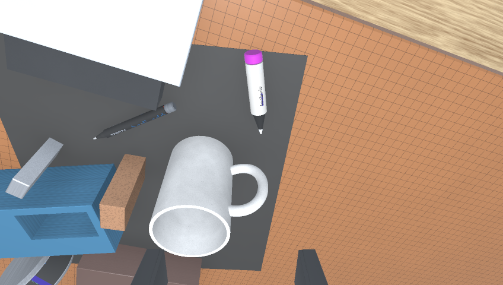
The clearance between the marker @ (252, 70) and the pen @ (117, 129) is 0.072 m.
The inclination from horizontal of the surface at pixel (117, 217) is 0°.
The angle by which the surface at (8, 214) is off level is 0°.
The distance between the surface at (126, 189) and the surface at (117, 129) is 0.061 m.
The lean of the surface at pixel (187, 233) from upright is 0°.
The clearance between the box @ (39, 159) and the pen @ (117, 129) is 0.037 m.
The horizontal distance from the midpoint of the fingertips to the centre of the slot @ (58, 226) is 0.215 m.
